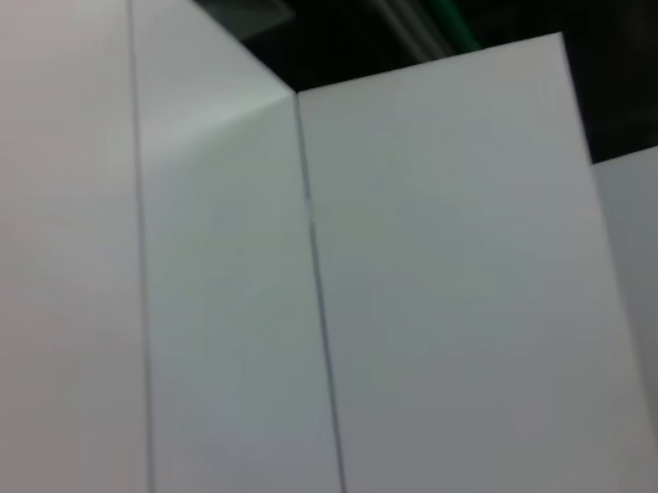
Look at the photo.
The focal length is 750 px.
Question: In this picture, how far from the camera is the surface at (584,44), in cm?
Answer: Roughly 386.3 cm

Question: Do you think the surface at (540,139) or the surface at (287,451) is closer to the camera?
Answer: The surface at (287,451)

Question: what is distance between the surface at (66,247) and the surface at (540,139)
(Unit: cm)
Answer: Roughly 68.7 cm

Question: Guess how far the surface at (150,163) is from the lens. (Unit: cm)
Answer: Roughly 68.2 cm

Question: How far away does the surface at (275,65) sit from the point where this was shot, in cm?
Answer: Roughly 332.9 cm

